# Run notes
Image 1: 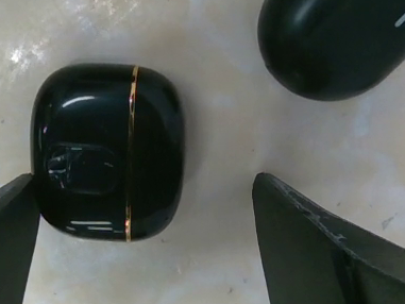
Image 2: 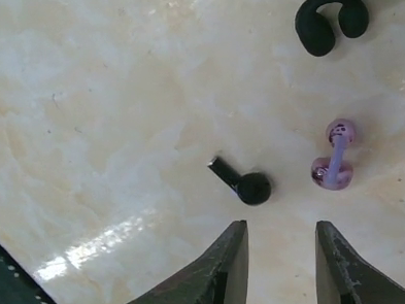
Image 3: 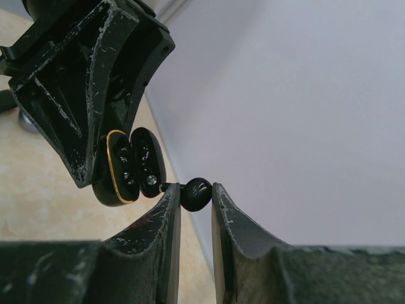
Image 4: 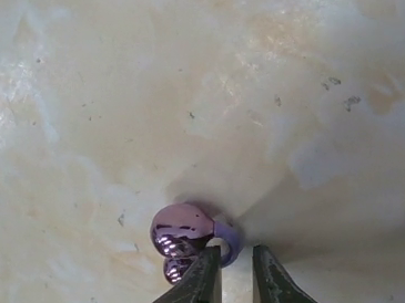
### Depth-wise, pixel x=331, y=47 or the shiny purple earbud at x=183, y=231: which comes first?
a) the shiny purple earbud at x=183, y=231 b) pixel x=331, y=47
b

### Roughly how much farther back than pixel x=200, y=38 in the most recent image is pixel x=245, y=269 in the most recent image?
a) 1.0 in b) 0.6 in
a

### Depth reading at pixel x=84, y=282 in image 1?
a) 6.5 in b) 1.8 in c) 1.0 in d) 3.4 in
a

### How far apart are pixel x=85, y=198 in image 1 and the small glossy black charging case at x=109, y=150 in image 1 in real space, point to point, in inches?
0.6 in.

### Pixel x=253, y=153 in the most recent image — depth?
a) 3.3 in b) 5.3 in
b

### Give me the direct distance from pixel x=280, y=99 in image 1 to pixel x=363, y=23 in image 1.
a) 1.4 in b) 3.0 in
a

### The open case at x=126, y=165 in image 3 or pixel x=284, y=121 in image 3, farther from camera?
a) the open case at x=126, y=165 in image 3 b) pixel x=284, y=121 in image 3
b

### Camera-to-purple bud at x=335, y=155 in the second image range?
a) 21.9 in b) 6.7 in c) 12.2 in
b

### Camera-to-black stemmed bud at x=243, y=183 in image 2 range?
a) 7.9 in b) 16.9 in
a

